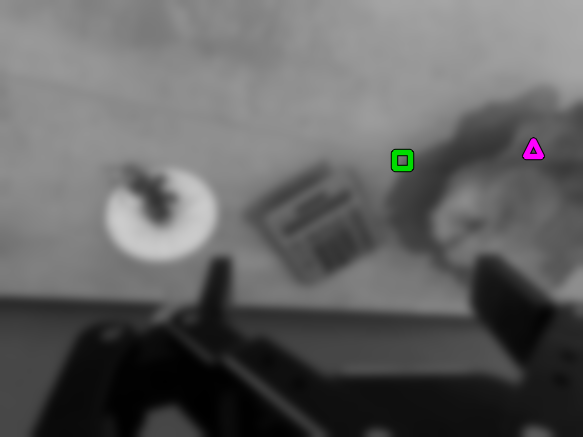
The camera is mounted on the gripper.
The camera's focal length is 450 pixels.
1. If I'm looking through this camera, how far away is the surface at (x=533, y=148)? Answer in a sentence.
The camera is 19.7 inches from the surface at (x=533, y=148).
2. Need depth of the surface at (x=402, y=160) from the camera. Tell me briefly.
Approximately 19.3 inches.
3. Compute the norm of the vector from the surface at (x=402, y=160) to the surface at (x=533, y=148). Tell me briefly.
roughly 5.7 inches
